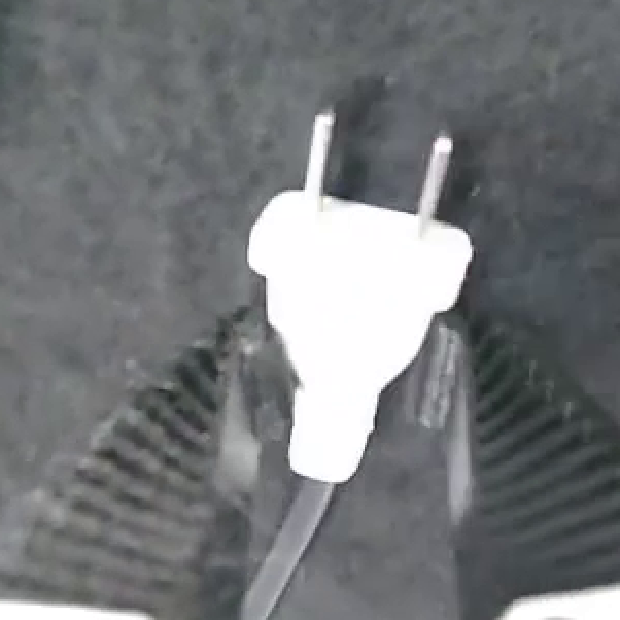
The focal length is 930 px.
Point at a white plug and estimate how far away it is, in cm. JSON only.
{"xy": [361, 274], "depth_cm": 10.7}
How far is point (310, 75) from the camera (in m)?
0.104
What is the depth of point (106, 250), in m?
0.116
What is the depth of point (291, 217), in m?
0.108
